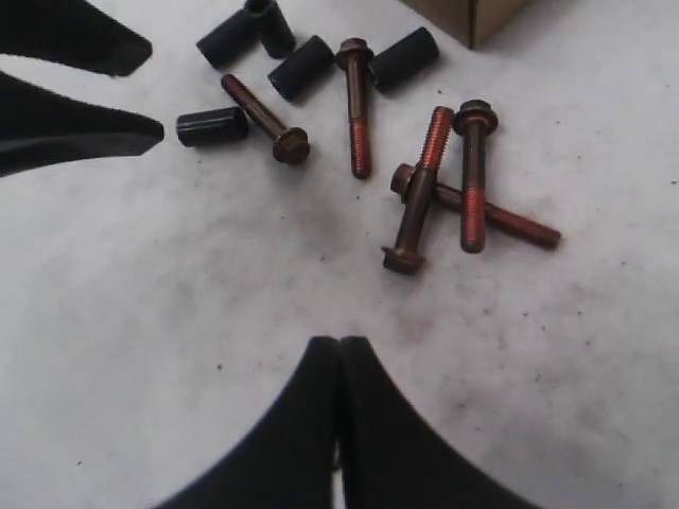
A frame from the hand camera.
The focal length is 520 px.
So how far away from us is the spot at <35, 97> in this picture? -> 15.1 centimeters.
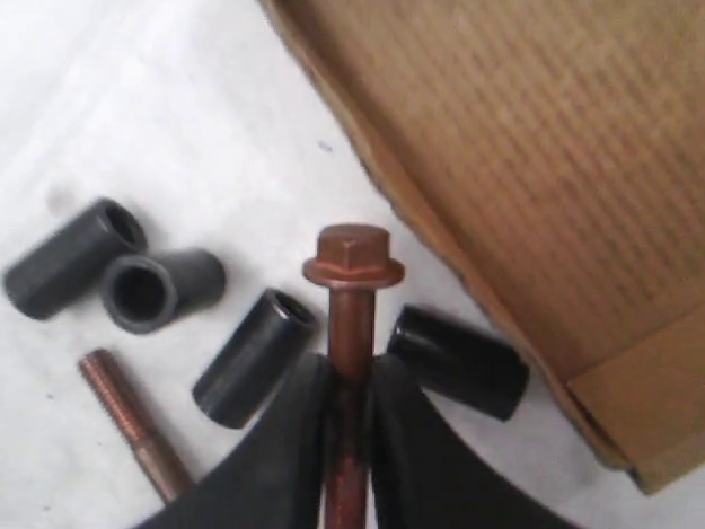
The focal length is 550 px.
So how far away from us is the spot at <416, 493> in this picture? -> 7.0 centimeters.
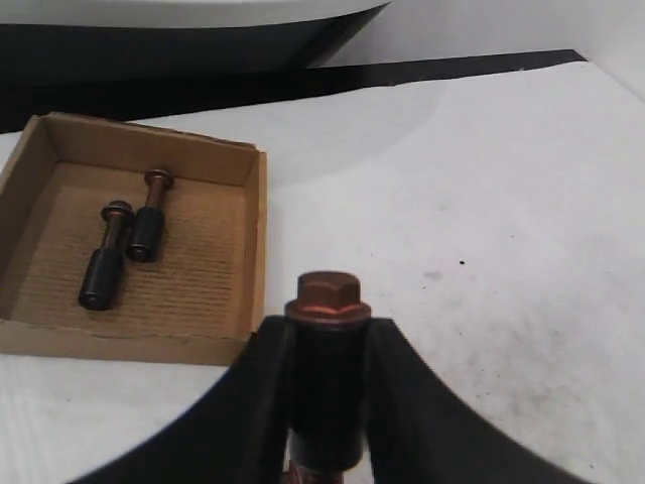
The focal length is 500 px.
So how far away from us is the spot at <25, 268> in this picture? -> 30.0 centimeters.
